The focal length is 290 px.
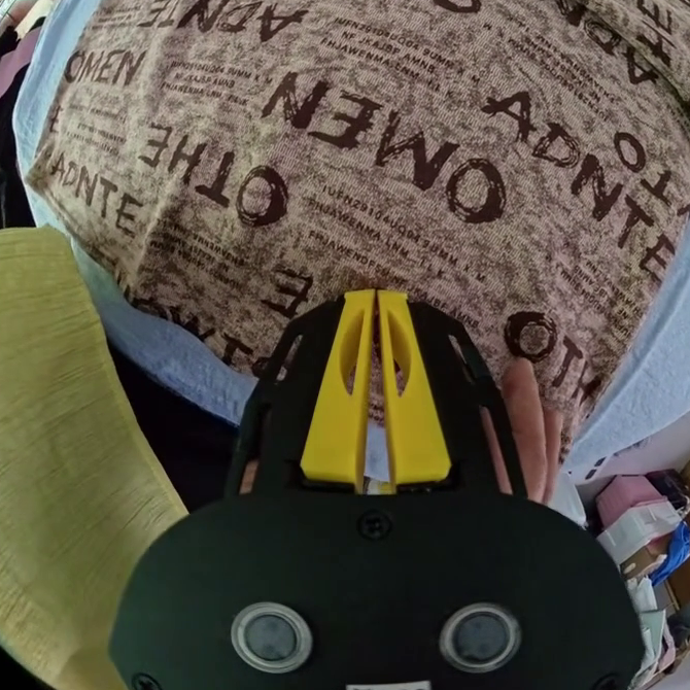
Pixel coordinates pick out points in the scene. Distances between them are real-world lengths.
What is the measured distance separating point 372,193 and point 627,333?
20.9 cm

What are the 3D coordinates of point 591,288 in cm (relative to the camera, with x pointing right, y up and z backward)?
(16.7, 3.3, -14.5)

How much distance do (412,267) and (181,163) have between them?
17.8 centimetres

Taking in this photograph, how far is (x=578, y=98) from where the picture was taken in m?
0.092

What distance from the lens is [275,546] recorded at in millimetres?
48

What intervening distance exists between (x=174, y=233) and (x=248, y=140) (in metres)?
0.088

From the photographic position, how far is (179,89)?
135 mm

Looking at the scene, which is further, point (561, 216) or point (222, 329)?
point (222, 329)

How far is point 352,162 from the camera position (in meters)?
0.142

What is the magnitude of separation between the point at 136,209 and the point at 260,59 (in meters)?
0.147

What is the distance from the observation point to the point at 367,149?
0.452 feet

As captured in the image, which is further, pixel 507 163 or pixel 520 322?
pixel 520 322

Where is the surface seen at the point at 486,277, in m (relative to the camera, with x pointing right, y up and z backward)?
(0.087, 0.040, -0.157)

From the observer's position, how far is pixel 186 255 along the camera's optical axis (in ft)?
0.625

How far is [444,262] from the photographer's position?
0.158 metres

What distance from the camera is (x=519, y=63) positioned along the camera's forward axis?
0.092 m

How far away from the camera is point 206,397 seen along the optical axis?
252mm

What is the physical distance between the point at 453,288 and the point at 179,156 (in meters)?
0.212

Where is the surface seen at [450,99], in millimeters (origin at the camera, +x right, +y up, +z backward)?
(57, 138, -115)

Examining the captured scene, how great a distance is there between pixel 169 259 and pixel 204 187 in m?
0.062
